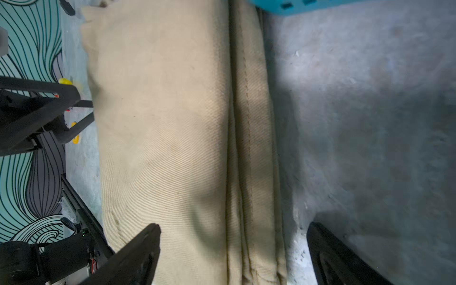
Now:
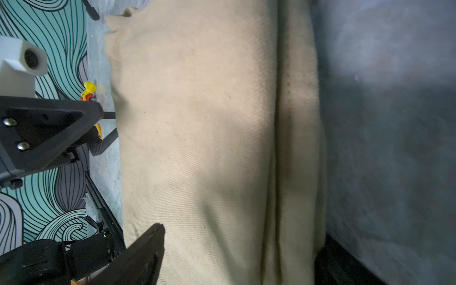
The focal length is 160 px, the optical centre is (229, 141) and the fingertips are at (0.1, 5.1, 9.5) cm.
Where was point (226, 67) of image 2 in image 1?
[191, 53]
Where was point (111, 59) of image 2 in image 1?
[88, 48]
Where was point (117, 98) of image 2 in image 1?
[94, 87]
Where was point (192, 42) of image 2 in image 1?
[162, 29]
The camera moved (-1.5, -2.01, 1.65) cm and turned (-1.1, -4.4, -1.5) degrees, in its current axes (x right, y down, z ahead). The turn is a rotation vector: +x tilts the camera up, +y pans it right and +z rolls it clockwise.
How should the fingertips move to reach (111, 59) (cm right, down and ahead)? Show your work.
In image 1: (88, 48)
Lens distortion: small, but non-square pixels can throw off triangulation
Depth ≈ 18.6 cm
Right of the camera ≈ -13.8 cm
Down from the camera ≈ -8.9 cm
From the fingertips = (right, down, depth) - fingertips = (-13.8, -8.9, 18.6) - (0.1, 5.1, 9.5) = (-13.9, -14.0, 9.1) cm
Between the fingers? no
